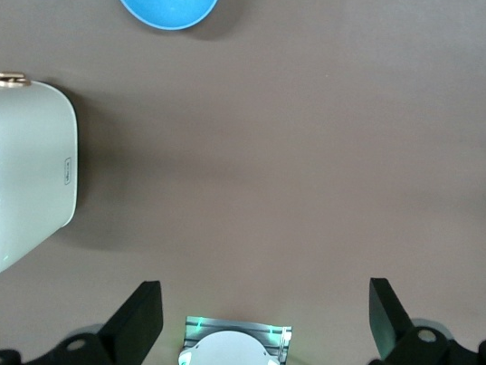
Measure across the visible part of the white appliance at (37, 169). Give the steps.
True size ≈ 22.4 cm
Opposite edges: (37, 81), (37, 244)
Size in the image = 244 - 81 = 163 px
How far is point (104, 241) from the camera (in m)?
0.590
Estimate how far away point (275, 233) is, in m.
0.591
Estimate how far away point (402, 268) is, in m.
0.618
